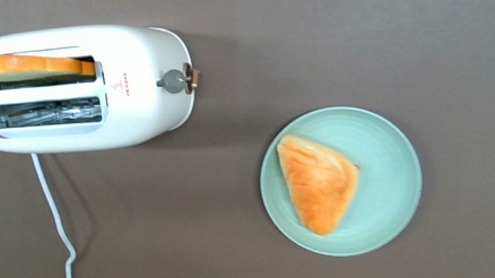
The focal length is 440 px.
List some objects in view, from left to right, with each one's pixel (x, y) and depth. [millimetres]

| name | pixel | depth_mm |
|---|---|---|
| bread slice | [322, 183] | 531 |
| light green plate | [388, 197] | 561 |

